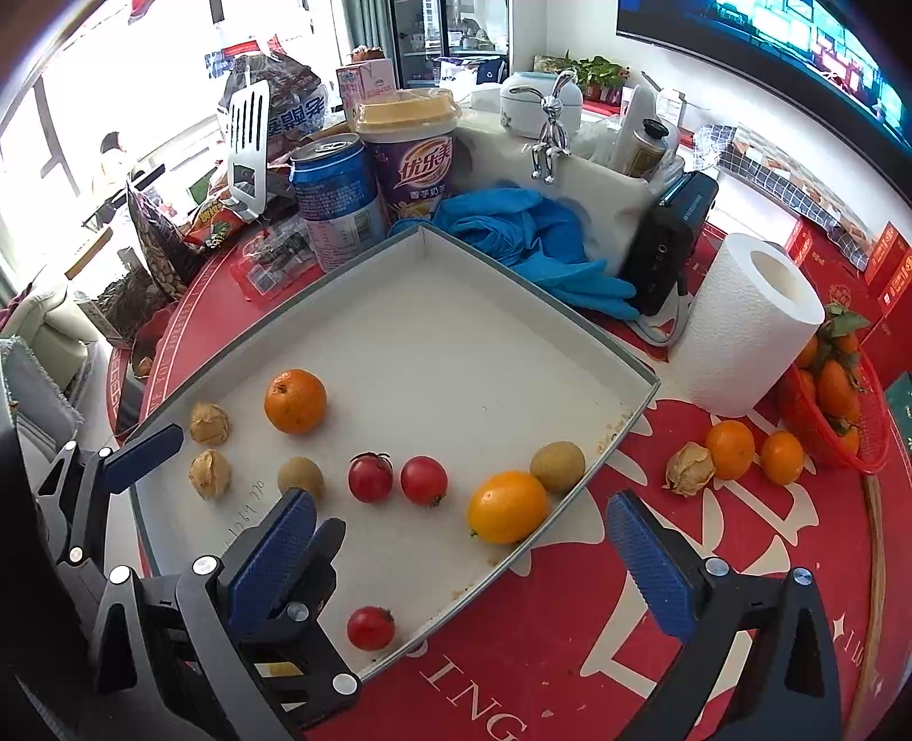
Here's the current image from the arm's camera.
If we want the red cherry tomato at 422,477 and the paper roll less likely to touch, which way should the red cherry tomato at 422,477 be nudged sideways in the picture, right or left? left
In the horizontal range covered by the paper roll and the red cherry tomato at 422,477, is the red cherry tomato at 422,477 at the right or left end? left
